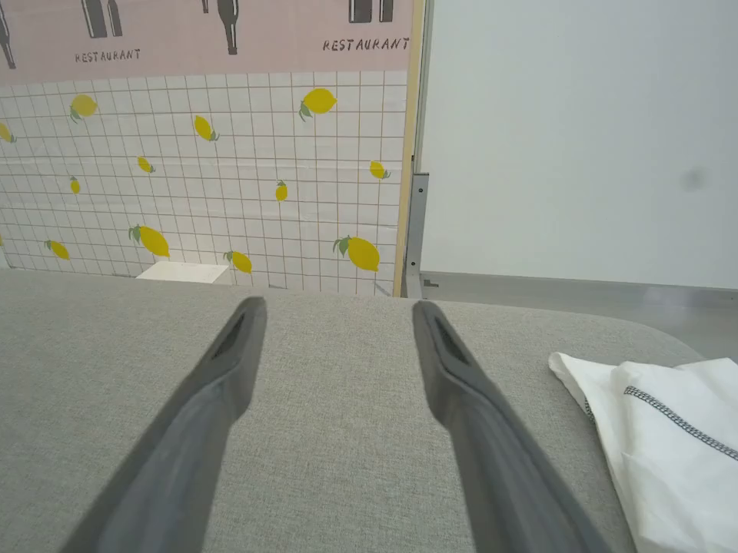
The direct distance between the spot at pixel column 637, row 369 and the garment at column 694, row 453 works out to 0.077 meters.
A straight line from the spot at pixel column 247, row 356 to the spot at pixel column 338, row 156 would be 0.835 meters long.
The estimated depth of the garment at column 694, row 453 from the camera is 0.239 meters.
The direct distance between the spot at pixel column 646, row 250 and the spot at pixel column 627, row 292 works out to 0.133 meters.
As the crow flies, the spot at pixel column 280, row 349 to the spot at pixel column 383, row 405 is 0.114 meters.
